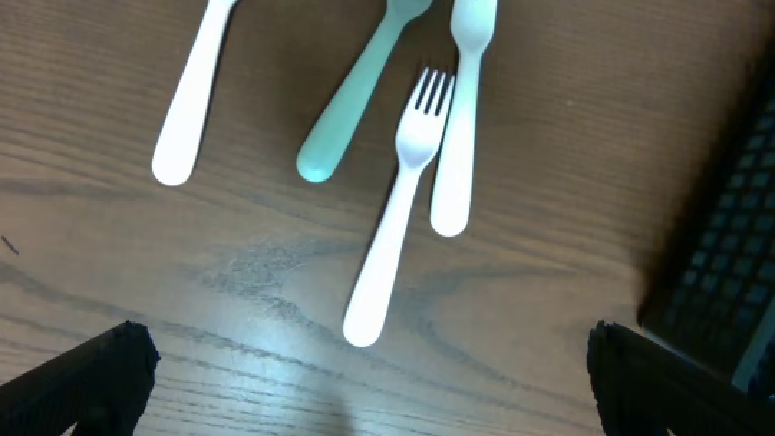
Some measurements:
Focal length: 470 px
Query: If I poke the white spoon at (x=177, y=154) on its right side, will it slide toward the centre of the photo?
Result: no
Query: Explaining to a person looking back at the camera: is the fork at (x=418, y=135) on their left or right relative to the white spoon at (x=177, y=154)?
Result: left
